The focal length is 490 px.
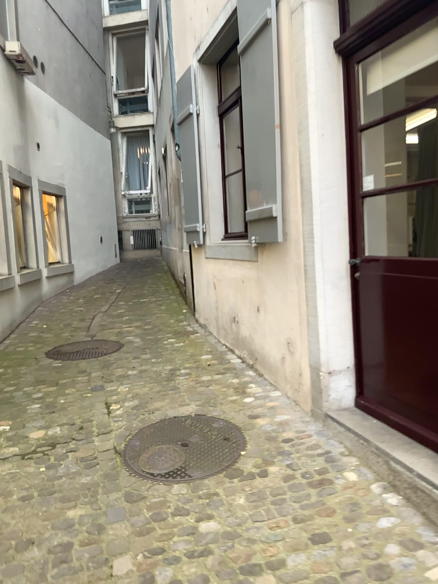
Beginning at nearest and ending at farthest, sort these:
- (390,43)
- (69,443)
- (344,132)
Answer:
1. (390,43)
2. (344,132)
3. (69,443)

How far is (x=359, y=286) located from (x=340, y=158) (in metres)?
0.75

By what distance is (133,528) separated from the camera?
2170 mm

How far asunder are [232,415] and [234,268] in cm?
146

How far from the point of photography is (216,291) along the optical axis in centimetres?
486

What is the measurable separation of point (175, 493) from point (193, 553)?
1.32ft

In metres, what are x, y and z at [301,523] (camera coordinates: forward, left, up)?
(2.13, -0.36, -1.00)

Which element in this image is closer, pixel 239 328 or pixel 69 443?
pixel 69 443

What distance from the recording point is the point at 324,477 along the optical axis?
7.98 feet

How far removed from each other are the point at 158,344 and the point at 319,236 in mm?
2419

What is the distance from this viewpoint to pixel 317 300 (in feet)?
9.41

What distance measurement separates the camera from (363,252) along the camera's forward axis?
283cm

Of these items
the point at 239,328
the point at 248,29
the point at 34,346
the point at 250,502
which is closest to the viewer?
the point at 250,502

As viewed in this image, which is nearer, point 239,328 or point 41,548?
point 41,548

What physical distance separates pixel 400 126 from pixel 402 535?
232cm

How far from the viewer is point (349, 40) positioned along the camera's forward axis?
2618mm

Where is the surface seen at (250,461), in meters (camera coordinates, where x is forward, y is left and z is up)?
(2.63, -0.17, -0.90)

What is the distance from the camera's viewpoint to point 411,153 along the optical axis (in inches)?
123

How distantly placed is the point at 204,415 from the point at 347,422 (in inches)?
36.5

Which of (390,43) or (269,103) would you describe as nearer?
(390,43)

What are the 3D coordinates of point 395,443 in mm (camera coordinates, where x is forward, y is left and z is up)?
(2408, -862, -738)

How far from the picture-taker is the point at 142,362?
4257 mm

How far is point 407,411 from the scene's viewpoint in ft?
8.33
